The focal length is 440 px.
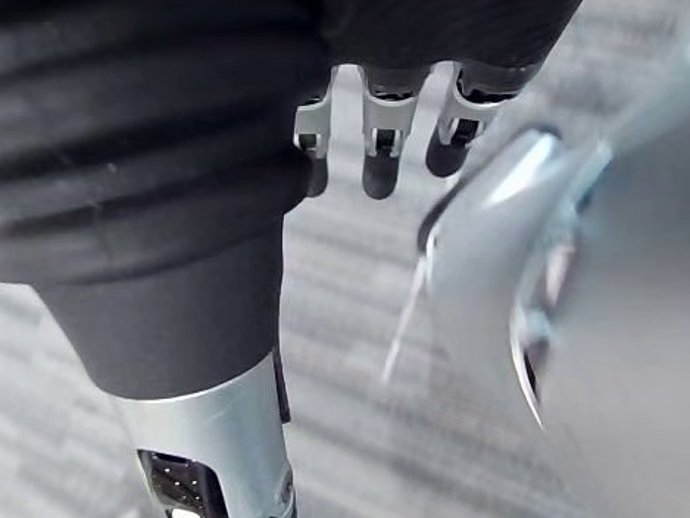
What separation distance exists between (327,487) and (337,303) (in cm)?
26.3

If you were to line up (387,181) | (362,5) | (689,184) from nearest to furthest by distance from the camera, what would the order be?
(362,5) → (689,184) → (387,181)

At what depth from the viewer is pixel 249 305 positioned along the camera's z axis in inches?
2.45

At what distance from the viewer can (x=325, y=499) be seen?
61.2cm

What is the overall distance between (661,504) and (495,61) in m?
0.106

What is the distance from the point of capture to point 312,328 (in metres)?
0.629

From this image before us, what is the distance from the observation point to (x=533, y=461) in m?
0.558

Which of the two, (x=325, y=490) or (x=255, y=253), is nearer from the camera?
(x=255, y=253)

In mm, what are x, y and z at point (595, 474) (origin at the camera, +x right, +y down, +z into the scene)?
(64, 56, 118)

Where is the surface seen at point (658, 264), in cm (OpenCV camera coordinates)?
(6.4, 0.1, 9.9)

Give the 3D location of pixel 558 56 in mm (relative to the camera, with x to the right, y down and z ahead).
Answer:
(246, -234, 573)

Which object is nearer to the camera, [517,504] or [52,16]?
[52,16]

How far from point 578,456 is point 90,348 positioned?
0.404 ft

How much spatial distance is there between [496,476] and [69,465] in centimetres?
69.6

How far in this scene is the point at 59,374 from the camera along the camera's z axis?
732 millimetres

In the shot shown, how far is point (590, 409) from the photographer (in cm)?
11.4

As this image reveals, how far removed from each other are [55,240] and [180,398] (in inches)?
1.04

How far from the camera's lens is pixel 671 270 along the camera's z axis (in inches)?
3.78

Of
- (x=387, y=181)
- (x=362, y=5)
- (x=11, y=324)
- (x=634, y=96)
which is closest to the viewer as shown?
(x=362, y=5)

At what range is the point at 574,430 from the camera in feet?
0.395

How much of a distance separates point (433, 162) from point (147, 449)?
17.0cm

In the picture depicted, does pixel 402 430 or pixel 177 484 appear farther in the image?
pixel 402 430

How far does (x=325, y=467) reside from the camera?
24.18 inches
